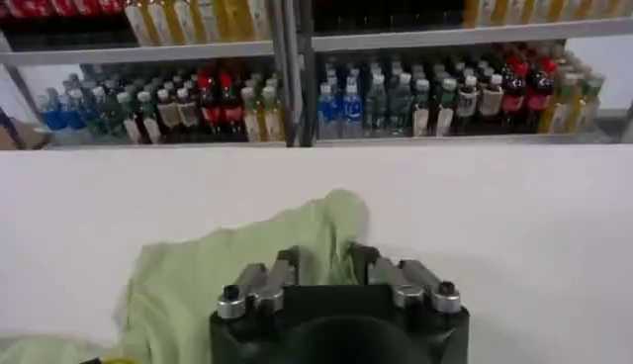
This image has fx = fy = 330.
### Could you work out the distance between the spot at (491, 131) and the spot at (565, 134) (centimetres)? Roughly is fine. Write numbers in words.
seventeen centimetres

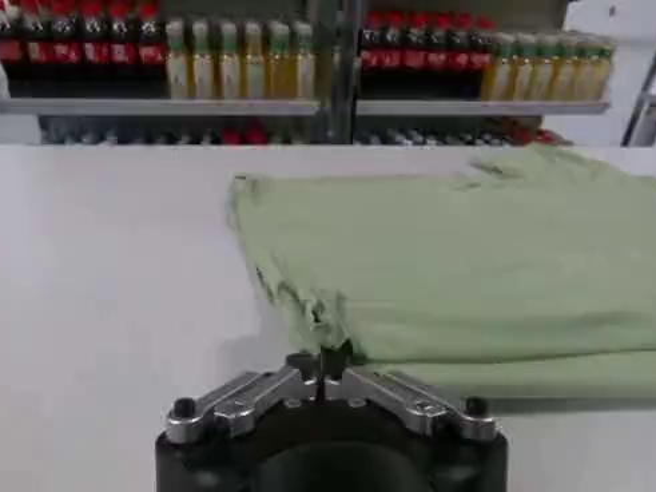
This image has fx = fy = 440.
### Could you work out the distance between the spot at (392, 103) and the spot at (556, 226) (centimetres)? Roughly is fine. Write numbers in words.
one hundred centimetres

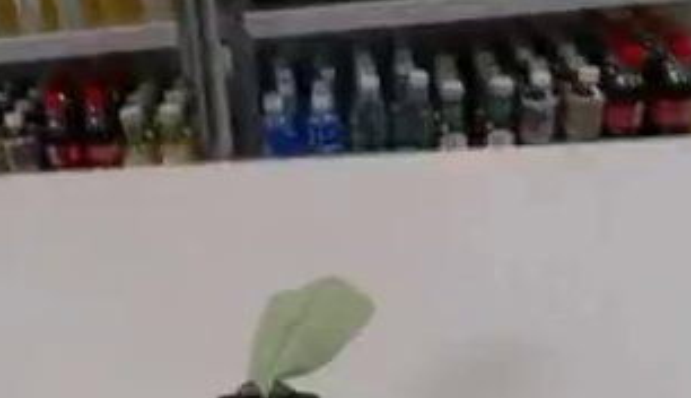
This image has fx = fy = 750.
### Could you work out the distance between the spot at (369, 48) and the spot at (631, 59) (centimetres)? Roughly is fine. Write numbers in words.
forty-five centimetres

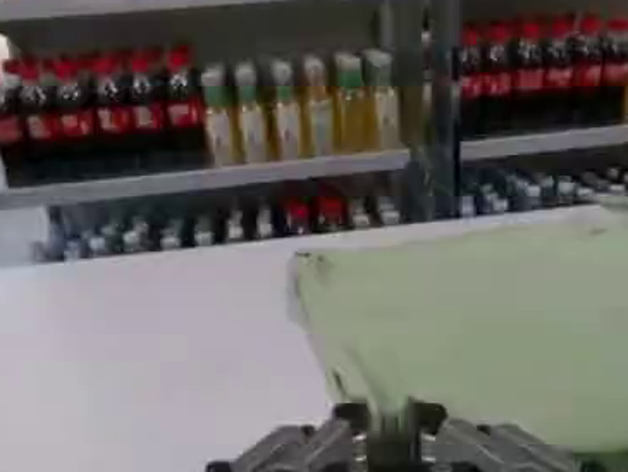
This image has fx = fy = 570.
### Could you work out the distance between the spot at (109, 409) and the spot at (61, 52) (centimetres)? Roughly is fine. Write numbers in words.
one hundred thirty-five centimetres

